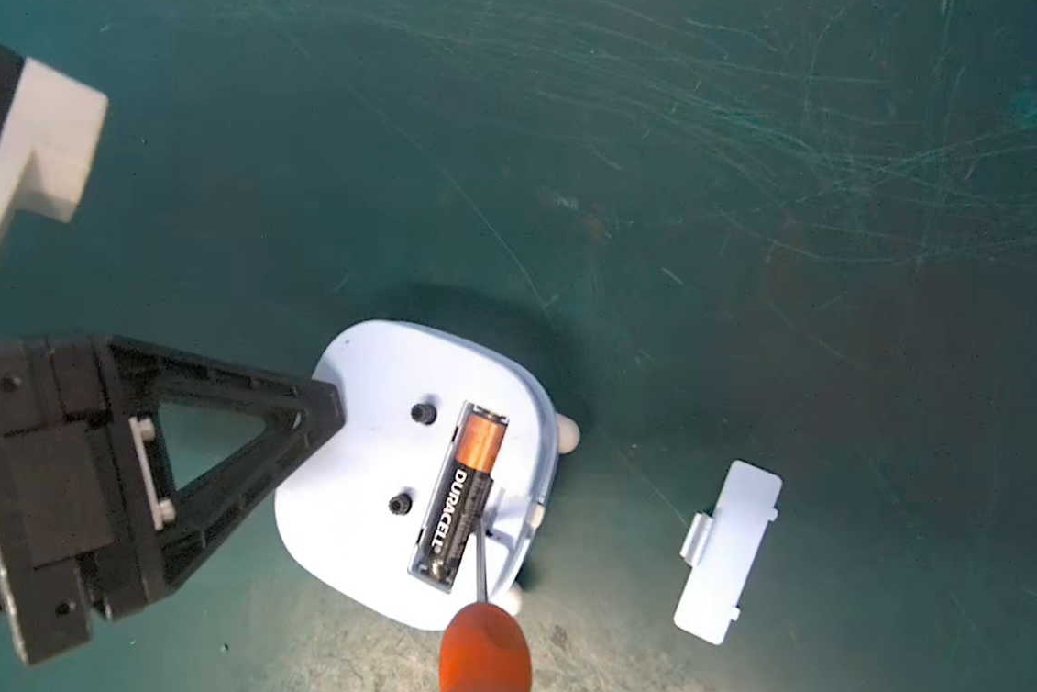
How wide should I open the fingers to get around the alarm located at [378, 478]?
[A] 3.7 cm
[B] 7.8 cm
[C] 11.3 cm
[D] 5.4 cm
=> B
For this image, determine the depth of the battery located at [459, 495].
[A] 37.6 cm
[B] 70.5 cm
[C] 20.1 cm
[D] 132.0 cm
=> C
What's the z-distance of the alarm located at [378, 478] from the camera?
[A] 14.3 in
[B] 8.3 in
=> B
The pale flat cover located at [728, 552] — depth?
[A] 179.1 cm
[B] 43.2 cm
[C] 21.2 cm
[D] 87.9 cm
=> C
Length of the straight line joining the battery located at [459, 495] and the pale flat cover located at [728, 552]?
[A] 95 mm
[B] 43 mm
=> A
